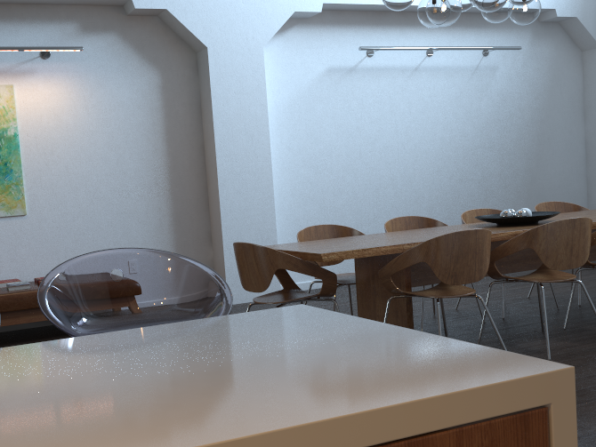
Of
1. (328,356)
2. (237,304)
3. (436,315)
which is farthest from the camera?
(237,304)

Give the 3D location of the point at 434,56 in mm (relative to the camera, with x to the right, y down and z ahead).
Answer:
(1565, -1922, 9309)

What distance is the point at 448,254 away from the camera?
4.52 meters

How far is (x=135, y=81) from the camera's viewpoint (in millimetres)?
7685

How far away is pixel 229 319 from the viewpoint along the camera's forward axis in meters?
1.87

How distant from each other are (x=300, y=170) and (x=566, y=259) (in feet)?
13.2

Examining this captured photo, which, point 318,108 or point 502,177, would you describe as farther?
point 502,177

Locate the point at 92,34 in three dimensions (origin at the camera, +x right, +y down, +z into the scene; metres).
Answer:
(-1.96, -1.80, 7.48)

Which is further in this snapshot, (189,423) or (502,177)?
(502,177)

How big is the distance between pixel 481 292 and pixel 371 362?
6.45 m

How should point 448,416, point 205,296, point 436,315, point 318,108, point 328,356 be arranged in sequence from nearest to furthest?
point 448,416
point 328,356
point 205,296
point 436,315
point 318,108

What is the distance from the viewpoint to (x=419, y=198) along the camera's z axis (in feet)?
30.3

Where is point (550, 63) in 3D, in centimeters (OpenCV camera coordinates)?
(312, -198, 1011)

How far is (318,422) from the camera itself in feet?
3.38

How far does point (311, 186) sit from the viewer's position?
860cm

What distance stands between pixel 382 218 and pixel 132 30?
3420 millimetres

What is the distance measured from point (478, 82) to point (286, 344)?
8.57 meters

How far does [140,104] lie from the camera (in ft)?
25.3

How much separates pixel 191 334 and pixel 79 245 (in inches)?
238

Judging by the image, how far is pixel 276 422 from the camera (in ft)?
3.38

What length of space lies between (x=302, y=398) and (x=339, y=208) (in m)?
7.64

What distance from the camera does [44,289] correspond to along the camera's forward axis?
6.86 feet
